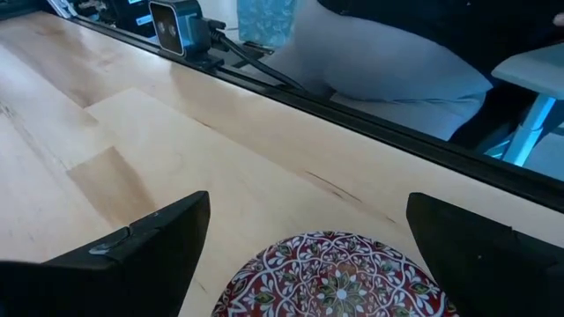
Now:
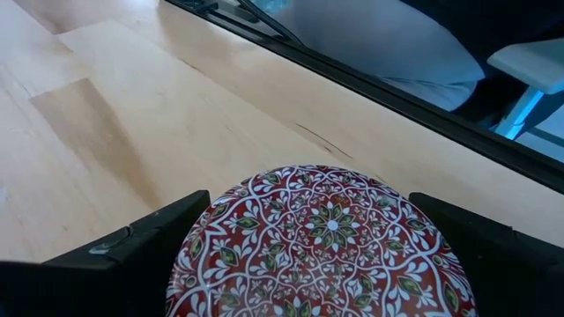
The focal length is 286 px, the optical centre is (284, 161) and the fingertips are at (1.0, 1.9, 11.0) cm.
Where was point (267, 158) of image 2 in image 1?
[280, 208]
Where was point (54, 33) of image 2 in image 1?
[83, 107]
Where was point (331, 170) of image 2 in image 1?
[337, 236]
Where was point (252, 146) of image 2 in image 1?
[266, 198]
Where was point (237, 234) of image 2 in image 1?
[256, 310]
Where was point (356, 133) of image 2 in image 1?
[362, 174]
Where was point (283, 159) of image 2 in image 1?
[295, 209]
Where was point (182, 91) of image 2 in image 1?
[198, 149]
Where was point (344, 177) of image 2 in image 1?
[349, 243]
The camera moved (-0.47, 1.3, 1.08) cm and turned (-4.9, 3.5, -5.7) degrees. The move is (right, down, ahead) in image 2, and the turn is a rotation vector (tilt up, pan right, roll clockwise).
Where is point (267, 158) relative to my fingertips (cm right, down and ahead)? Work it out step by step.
Same point in image 1: (280, 208)
Lens distortion: small
With the camera's turn undone = (280, 208) rotated by (4.9, -3.5, 5.7) degrees = (259, 182)
Disparity in y = 182 - 158 = 24 px
Pixels from centre = 182 - 161 = 21 px
Depth = (focal length · move down - pixels from centre · move ahead) / disparity = (286 · 1.3 - 21 · 1.08) / 24 = (371.8 - 22.68) / 24 = 349.12 / 24 = 14.5 cm
Right of the camera = (x - centre x) · depth / focal length = (267 - 284) · 14.5 / 286 = -0.9 cm
Down from the camera = (y - centre y) · depth / focal length = (158 - 161) · 14.5 / 286 = -0.2 cm
Offset = (right, down, depth) - fingertips = (-0.9, -0.2, 14.5) - (1.0, 1.9, 11.0) = (-1.9, -2.1, 3.5) cm
Between the fingers? no
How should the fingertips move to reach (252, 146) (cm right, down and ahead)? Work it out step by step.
Same point in image 1: (266, 198)
Lens distortion: small
With the camera's turn undone = (266, 198) rotated by (4.9, -3.5, 5.7) degrees = (246, 171)
Disparity in y = 171 - 146 = 25 px
Pixels from centre = 171 - 161 = 10 px
Depth = (focal length · move down - pixels from centre · move ahead) / disparity = (286 · 1.3 - 10 · 1.08) / 25 = (371.8 - 10.8) / 25 = 361 / 25 = 14.4 cm
Right of the camera = (x - centre x) · depth / focal length = (252 - 284) · 14.4 / 286 = -1.6 cm
Down from the camera = (y - centre y) · depth / focal length = (146 - 161) · 14.4 / 286 = -0.8 cm
Offset = (right, down, depth) - fingertips = (-1.6, -0.8, 14.4) - (1.0, 1.9, 11.0) = (-2.6, -2.7, 3.4) cm
Between the fingers? no
